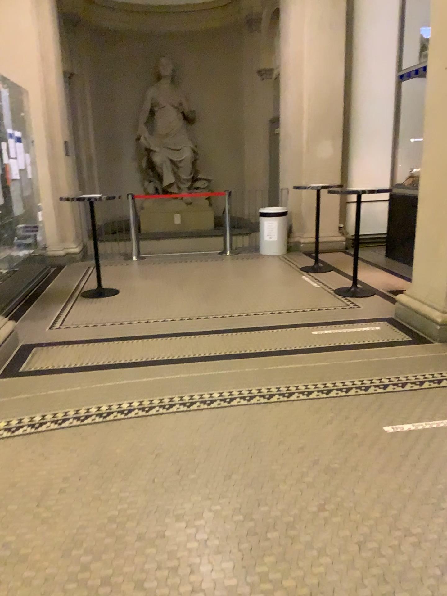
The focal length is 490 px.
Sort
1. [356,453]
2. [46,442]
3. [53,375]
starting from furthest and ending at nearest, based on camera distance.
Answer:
[53,375] → [46,442] → [356,453]

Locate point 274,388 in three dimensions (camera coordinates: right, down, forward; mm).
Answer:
(332, 619, 3139)

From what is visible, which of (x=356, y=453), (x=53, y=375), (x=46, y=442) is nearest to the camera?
(x=356, y=453)

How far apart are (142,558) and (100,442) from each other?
0.87 m

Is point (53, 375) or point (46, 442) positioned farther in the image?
point (53, 375)

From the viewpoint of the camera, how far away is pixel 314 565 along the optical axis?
5.77 ft

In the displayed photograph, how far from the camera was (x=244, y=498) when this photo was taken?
6.94 ft

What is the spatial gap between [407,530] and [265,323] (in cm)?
256

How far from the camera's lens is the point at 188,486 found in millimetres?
2199

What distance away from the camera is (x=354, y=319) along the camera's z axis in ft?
14.4

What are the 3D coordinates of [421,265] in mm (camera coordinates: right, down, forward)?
(1643, -215, 4082)

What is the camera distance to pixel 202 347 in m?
3.89

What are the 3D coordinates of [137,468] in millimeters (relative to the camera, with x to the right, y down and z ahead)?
(-405, 840, 2350)

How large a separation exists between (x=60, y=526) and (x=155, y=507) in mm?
383

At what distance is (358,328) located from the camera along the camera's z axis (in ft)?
13.7

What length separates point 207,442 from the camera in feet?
8.34

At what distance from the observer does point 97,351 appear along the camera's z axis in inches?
151

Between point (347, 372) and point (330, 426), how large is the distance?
74 centimetres

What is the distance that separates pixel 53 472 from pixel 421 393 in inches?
84.1

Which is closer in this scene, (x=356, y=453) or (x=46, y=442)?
(x=356, y=453)

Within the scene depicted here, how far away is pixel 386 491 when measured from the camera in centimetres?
214

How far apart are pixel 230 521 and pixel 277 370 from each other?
5.01 ft
